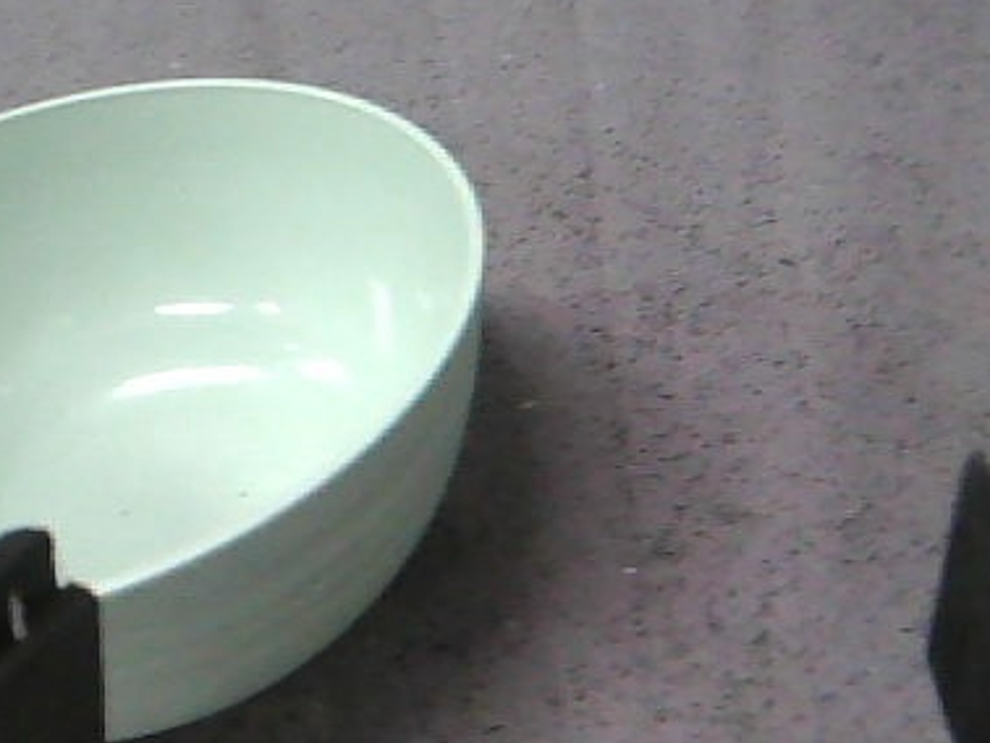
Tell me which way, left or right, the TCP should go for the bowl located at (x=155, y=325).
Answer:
left
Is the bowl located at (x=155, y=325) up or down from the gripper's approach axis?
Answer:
down
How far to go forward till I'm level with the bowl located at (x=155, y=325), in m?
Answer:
0.274 metres
